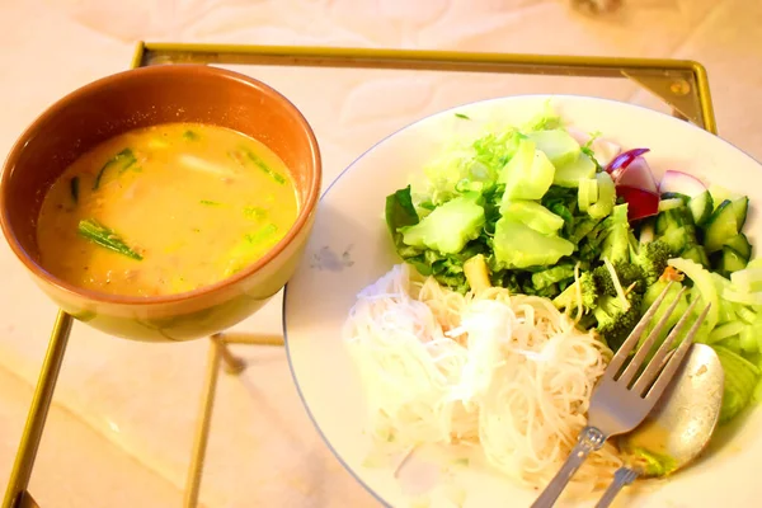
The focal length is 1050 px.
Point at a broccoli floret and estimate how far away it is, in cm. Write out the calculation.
Location: (617, 318)
Edge pixels: (606, 342), (630, 291)
Apparent size = √((630 − 606)² + (342 − 291)²) = 56 px
True size ≈ 2.5 cm
Depth = focal length × true size ÷ apparent size = 1050 × 2.5 ÷ 56 = 46.9 cm
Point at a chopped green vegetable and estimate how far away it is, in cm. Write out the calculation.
Location: (448, 225)
Edge pixels: (407, 244), (483, 210)
Apparent size = √((483 − 407)² + (244 − 210)²) = 83 px
True size ≈ 3.9 cm
Depth = focal length × true size ÷ apparent size = 1050 × 3.9 ÷ 83 = 49.3 cm
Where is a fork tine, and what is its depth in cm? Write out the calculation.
Location: (649, 342)
Edge pixels: (624, 382), (685, 287)
Apparent size = √((685 − 624)² + (382 − 287)²) = 113 px
True size ≈ 4.8 cm
Depth = focal length × true size ÷ apparent size = 1050 × 4.8 ÷ 113 = 44.6 cm
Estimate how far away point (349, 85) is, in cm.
62.0
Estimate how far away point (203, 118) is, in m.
0.494
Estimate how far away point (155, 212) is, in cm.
46.4
